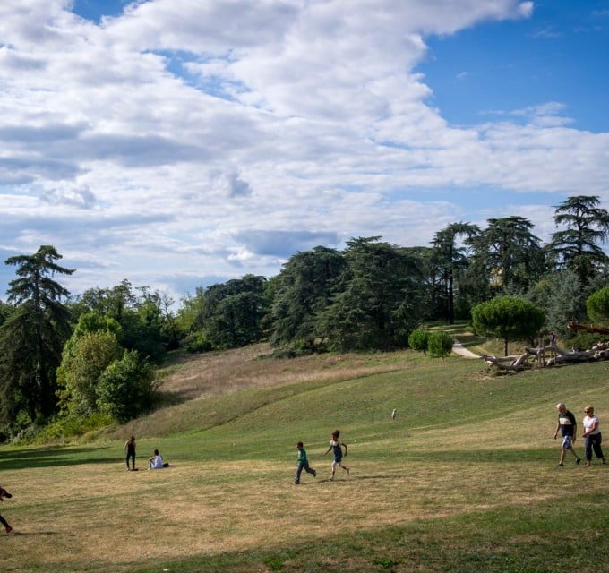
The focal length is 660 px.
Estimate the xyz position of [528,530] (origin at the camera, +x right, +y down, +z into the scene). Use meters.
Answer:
(4.88, 5.30, 14.34)

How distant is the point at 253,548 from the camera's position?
1469cm

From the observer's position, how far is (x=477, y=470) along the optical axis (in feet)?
68.7

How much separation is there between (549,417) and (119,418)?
41.8 metres

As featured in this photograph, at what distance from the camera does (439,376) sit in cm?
5069

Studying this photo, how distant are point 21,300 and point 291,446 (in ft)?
157

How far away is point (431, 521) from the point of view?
51.1 ft

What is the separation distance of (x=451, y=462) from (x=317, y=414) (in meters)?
23.6

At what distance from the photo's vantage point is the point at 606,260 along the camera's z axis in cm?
7275

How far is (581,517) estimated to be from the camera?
14930 millimetres

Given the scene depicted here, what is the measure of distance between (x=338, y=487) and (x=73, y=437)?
47293 millimetres

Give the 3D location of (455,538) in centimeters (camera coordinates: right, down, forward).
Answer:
(324, 542, 1418)

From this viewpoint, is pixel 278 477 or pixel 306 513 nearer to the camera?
pixel 306 513

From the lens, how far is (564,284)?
6669 cm

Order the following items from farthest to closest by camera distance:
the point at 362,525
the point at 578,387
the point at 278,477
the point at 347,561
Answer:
the point at 578,387, the point at 278,477, the point at 362,525, the point at 347,561

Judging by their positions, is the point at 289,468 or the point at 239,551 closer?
the point at 239,551

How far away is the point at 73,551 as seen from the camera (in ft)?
51.5

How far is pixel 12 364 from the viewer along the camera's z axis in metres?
68.8

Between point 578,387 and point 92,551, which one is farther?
point 578,387

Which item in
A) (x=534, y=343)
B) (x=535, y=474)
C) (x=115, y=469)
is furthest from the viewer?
(x=534, y=343)

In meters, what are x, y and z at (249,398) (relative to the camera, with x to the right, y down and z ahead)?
(-4.48, 9.13, 53.62)

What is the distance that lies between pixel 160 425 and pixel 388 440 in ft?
82.7

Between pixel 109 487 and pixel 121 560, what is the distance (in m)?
12.0
